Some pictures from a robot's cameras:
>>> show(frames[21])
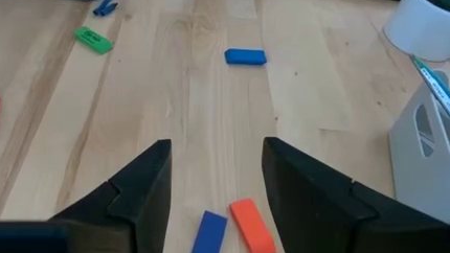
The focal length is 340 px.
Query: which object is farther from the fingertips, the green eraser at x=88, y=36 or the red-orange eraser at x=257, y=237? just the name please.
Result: the green eraser
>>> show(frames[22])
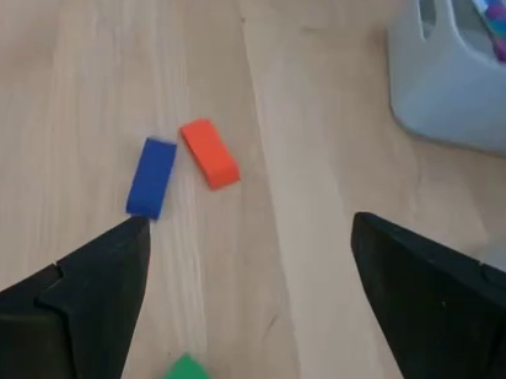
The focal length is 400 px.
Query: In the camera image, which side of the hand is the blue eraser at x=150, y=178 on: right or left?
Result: left
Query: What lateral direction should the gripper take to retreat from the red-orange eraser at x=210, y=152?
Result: right
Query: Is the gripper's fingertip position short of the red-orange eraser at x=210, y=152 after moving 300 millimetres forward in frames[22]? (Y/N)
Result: N
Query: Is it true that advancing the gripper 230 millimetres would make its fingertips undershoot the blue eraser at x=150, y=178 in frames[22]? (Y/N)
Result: N
